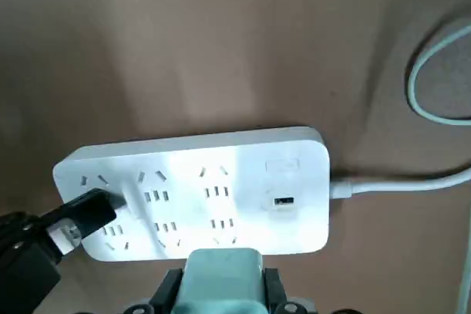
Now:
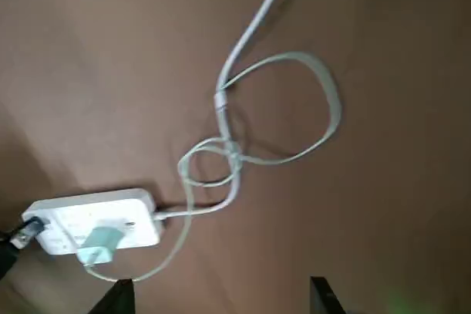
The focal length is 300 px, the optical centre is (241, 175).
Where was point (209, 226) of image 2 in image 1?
[410, 220]
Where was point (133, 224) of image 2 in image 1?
[290, 201]
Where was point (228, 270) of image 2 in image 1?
[407, 309]
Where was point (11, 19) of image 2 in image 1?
out of view
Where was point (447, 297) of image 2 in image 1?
out of view
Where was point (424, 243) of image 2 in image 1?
out of view
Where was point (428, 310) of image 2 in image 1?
out of view
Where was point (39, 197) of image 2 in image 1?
[90, 140]
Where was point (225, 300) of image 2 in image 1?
out of view
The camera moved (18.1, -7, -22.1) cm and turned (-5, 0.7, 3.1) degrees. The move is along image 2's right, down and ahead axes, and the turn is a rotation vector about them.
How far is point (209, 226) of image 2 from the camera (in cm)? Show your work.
Match in image 1: (410, 220)
Lens distortion: small
Corrected for the turn = (410, 220) rotated by (5, -0.7, -3.1) degrees = (405, 184)
Shift in x = 405 - 209 = 196 px
Pixels from centre = 405 - 241 = 164 px
Depth = (focal length · move right - pixels from centre · move ahead) / shift = (300 · 18.1 - 164 · (-22.1)) / 196 = (5430 - (-3624.4)) / 196 = 9054.4 / 196 = 46.2 cm
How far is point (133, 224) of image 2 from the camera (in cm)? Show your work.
Match in image 1: (290, 201)
Lens distortion: small
Corrected for the turn = (290, 201) rotated by (5, -0.7, -3.1) degrees = (287, 172)
Shift in x = 287 - 133 = 154 px
Pixels from centre = 287 - 241 = 46 px
Depth = (focal length · move right - pixels from centre · move ahead) / shift = (300 · 18.1 - 46 · (-22.1)) / 154 = (5430 - (-1016.6)) / 154 = 6446.6 / 154 = 41.9 cm
